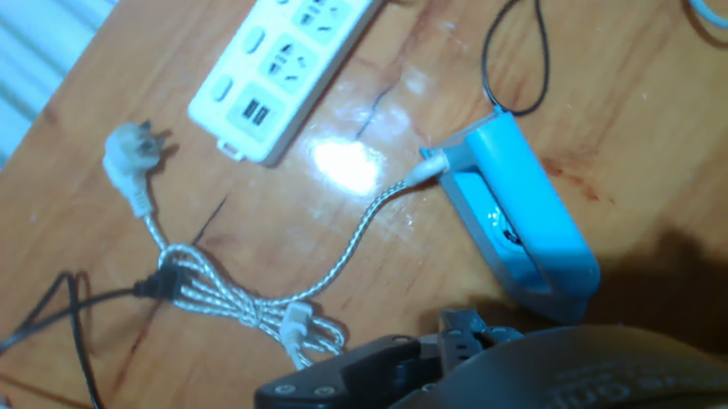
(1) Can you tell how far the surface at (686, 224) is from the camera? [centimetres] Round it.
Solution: 38 cm.
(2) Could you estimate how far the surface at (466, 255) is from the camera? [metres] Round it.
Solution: 0.40 m.
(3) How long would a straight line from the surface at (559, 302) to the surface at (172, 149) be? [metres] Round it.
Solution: 0.31 m.
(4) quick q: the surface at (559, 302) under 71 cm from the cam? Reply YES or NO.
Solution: YES.
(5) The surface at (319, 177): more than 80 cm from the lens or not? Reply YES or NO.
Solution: NO.
